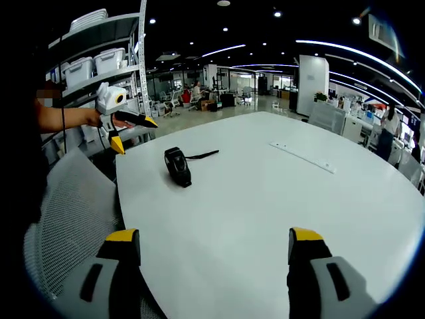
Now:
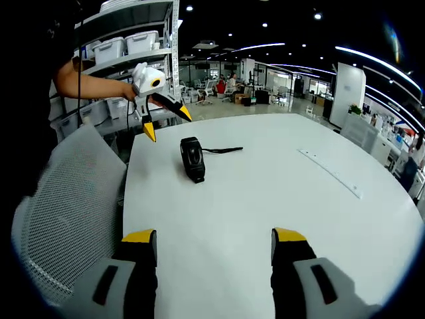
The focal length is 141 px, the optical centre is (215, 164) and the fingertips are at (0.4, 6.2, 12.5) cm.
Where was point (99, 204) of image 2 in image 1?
[99, 223]
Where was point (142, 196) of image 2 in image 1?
[138, 208]
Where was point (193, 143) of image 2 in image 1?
[177, 153]
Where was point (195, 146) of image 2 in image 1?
[179, 155]
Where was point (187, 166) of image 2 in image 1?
[174, 173]
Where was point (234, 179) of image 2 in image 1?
[217, 179]
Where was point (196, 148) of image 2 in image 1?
[180, 156]
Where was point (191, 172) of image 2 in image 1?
[179, 178]
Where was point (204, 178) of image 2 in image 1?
[191, 182]
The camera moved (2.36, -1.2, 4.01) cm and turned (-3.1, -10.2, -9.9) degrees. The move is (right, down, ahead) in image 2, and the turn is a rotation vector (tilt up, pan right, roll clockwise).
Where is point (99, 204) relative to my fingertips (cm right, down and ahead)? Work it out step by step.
In image 1: (99, 223)
Lens distortion: noticeable, but triangulation still works here
Without the rotation = (99, 223) rotated by (3.1, 10.2, 9.9) degrees = (131, 192)
Disparity in x = 131 - 99 = 32 px
Pixels from centre = 131 - 215 = -84 px
Depth = (focal length · move right - pixels from centre · move ahead) / disparity = (141 · 2.36 - (-84) · 4.01) / 32 = (332.76 - (-336.84)) / 32 = 669.6 / 32 = 20.9 cm
Right of the camera ≈ -24.0 cm
Down from the camera ≈ 8.3 cm
Offset = (right, down, depth) - fingertips = (-24.0, 8.3, 20.9) - (0.4, 6.2, 12.5) = (-24.4, 2.1, 8.4) cm
If I closed now, would that point be between the fingertips? no
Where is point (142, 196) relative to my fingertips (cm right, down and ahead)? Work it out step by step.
In image 1: (138, 208)
Lens distortion: too large to triangulate
Depth ≈ 28.9 cm
Right of the camera ≈ -16.9 cm
Down from the camera ≈ 7.4 cm
Offset = (right, down, depth) - fingertips = (-16.9, 7.4, 28.9) - (0.4, 6.2, 12.5) = (-17.3, 1.2, 16.4) cm
If I closed now, would that point be between the fingertips? no
